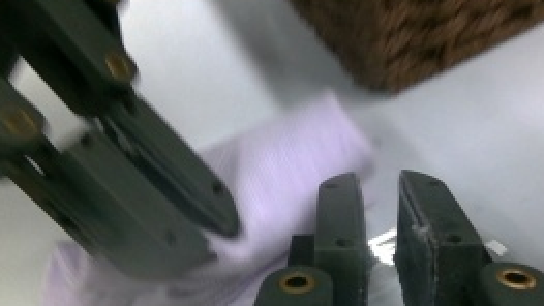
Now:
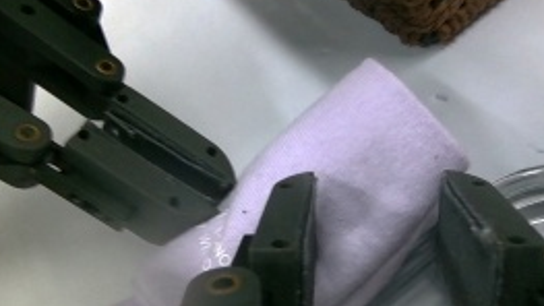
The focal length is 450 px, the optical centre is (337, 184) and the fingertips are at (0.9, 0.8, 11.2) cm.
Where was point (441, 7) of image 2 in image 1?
[394, 64]
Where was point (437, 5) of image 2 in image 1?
[391, 62]
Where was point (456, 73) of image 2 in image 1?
[394, 124]
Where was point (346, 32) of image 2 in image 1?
[307, 59]
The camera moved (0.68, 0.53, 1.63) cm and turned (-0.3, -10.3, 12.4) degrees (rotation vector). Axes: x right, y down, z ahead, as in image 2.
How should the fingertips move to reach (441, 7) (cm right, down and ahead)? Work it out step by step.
In image 1: (394, 64)
Lens distortion: small
Corrected for the turn = (394, 64) rotated by (0.3, 10.3, -12.4) degrees = (450, 39)
Shift in y = 39 − 7 = 32 px
Pixels from centre = 39 − 184 = -145 px
Depth = (focal length × move down − pixels from centre × move ahead) / shift = (450 × 0.53 − (-145) × 1.63) / 32 = (238.5 − (-236.35)) / 32 = 474.85 / 32 = 14.8 cm
Right of the camera = (x − centre x) × depth / focal length = (441 − 337) × 14.8 / 450 = 3.4 cm
Down from the camera = (y − centre y) × depth / focal length = (7 − 184) × 14.8 / 450 = -5.8 cm
Offset = (right, down, depth) − fingertips = (3.4, -5.8, 14.8) − (0.9, 0.8, 11.2) = (2.5, -6.6, 3.6) cm
Between the fingers? no
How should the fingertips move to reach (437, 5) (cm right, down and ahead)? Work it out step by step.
In image 1: (391, 62)
Lens distortion: small
Corrected for the turn = (391, 62) rotated by (0.3, 10.3, -12.4) degrees = (446, 37)
Shift in y = 37 − 5 = 32 px
Pixels from centre = 37 − 184 = -147 px
Depth = (focal length × move down − pixels from centre × move ahead) / shift = (450 × 0.53 − (-147) × 1.63) / 32 = (238.5 − (-239.61)) / 32 = 478.11 / 32 = 14.9 cm
Right of the camera = (x − centre x) × depth / focal length = (437 − 337) × 14.9 / 450 = 3.3 cm
Down from the camera = (y − centre y) × depth / focal length = (5 − 184) × 14.9 / 450 = -5.9 cm
Offset = (right, down, depth) − fingertips = (3.3, -5.9, 14.9) − (0.9, 0.8, 11.2) = (2.4, -6.7, 3.7) cm
Between the fingers? no
